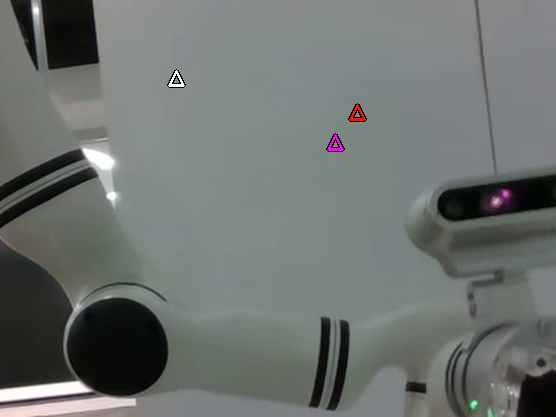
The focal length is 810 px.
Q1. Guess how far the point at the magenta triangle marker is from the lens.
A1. Close to 0.815 m.

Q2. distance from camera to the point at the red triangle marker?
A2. The point at the red triangle marker sits about 0.814 m away.

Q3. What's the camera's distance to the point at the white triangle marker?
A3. 0.841 m.

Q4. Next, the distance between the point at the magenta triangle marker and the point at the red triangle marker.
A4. I'd say 0.036 m.

